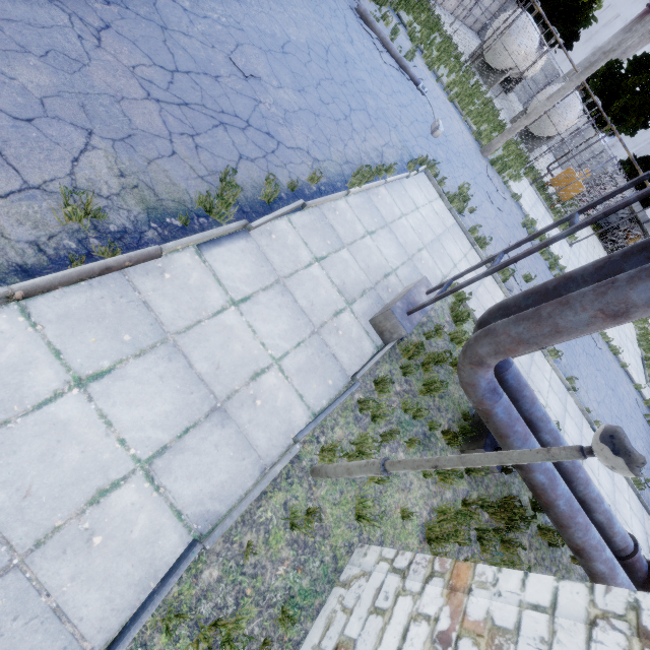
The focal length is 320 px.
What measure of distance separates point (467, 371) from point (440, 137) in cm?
1174

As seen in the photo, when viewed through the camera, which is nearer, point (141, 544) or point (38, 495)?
point (38, 495)

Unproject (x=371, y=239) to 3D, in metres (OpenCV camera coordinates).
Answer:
(1.04, -1.94, 7.34)

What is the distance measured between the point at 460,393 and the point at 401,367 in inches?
78.6

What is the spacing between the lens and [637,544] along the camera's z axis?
257 inches

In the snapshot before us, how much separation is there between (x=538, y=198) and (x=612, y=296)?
21.8 metres

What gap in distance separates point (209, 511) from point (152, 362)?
1.73 meters

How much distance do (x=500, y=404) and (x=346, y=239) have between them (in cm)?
423

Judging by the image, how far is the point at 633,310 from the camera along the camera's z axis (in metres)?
3.87

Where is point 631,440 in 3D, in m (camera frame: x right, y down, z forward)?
(12.87, 4.84, 13.66)

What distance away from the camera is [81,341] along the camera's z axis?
3.34 m

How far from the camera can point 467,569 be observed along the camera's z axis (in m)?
3.13

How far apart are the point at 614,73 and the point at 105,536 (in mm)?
49874

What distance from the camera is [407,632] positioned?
296 cm

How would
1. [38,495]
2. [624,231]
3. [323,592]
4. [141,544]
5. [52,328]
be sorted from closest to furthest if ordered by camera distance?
[38,495] → [141,544] → [52,328] → [323,592] → [624,231]

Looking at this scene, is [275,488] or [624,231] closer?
[275,488]

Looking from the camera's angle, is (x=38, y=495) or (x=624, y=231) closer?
(x=38, y=495)

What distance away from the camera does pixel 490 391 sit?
18.1ft

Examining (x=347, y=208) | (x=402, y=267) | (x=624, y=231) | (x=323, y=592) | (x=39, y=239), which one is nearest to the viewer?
(x=39, y=239)

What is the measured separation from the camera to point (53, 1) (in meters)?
4.64

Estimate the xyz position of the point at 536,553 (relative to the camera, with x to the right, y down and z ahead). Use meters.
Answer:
(4.36, 4.70, 6.70)

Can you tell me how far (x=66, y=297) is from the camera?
3.40 meters

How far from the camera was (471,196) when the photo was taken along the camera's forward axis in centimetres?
1177
